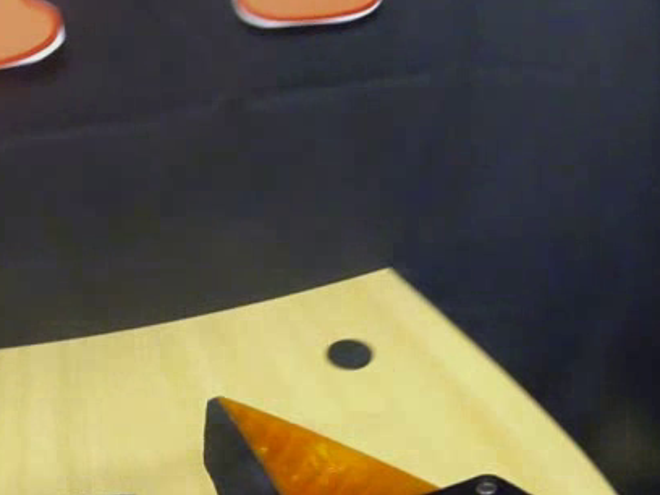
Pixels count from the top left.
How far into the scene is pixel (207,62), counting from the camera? 420 mm.
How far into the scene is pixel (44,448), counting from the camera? 409 mm.
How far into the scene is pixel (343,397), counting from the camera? 536 mm.
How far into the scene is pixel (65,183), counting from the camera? 417 mm.
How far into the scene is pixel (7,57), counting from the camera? 316 mm.
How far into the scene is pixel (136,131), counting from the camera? 424 mm.
